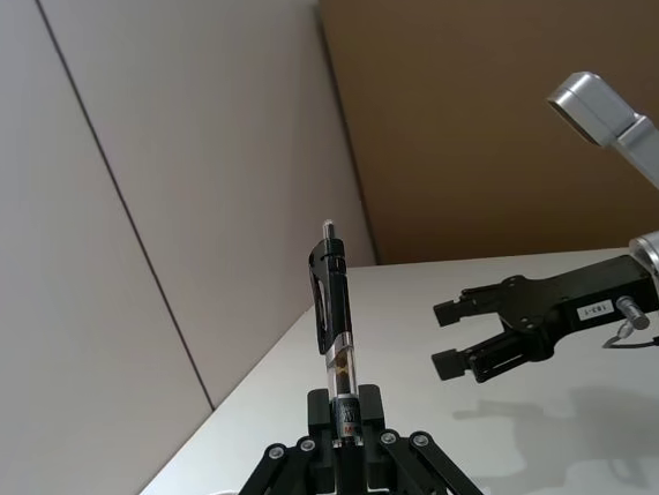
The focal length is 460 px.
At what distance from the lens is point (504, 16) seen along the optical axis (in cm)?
72.8

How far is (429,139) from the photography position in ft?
2.848

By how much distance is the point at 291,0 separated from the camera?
32.22 inches

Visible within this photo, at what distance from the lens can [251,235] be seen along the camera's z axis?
2.241 feet

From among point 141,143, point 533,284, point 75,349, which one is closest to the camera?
point 533,284

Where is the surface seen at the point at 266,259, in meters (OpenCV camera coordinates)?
(-0.099, 0.018, 0.711)

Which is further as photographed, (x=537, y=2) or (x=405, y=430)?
(x=537, y=2)

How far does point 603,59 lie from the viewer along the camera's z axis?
2.281 feet

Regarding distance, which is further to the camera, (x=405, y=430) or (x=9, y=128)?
(x=405, y=430)

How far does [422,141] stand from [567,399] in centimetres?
55.8

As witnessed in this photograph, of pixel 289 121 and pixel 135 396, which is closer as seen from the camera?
pixel 135 396

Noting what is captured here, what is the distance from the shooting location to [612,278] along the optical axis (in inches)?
12.11

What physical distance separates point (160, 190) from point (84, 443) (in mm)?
280

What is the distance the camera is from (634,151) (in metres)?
0.273

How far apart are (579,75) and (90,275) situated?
1.468 ft

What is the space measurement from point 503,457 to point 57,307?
431 millimetres

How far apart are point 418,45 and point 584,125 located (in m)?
0.604

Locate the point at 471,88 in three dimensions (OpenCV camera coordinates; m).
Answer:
(0.248, -0.279, 0.796)

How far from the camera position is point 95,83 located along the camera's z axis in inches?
18.45

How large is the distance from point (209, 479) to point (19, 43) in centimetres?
46.0

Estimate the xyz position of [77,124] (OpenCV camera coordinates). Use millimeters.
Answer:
(-252, -124, 451)

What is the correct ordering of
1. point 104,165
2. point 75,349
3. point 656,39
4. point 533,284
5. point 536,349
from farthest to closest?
point 656,39 → point 104,165 → point 75,349 → point 533,284 → point 536,349

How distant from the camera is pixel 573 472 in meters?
0.371
